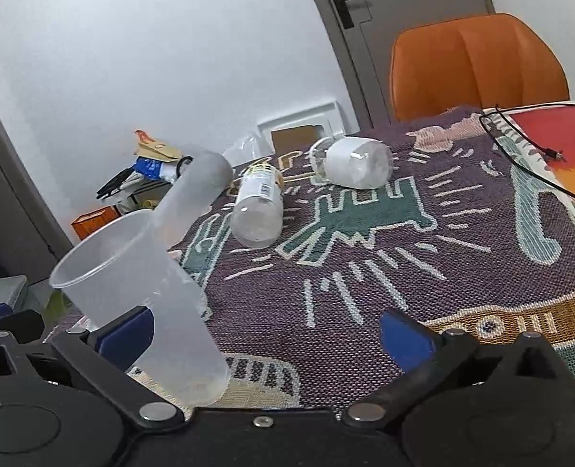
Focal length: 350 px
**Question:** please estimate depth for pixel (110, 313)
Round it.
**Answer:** Around 18 cm

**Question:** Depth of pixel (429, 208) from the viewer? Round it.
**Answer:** Around 37 cm

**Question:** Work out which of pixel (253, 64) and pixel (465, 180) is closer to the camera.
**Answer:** Pixel (465, 180)

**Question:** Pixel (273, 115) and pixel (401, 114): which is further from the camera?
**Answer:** Pixel (273, 115)

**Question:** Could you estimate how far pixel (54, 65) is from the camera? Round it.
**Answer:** Around 164 cm

